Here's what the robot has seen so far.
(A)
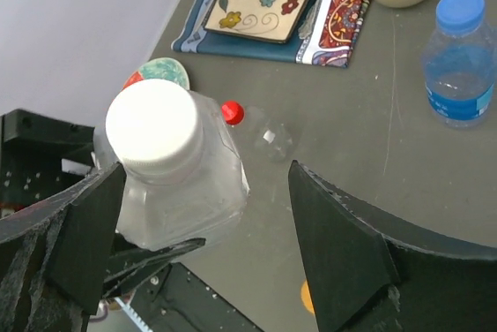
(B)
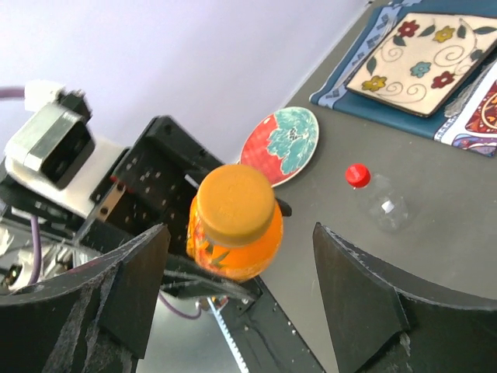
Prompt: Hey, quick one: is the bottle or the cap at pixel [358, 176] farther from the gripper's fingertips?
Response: The bottle

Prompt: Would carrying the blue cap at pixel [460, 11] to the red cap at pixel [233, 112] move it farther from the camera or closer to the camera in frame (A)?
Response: Farther

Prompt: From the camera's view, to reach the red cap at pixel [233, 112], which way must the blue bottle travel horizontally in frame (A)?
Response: Left

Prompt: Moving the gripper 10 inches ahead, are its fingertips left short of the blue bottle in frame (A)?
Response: No

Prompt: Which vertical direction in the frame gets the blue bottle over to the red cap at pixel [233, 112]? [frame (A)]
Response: Down

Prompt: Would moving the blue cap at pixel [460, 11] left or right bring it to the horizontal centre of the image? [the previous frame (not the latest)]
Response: Left

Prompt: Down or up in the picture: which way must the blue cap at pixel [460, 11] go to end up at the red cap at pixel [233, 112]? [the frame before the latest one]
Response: Down

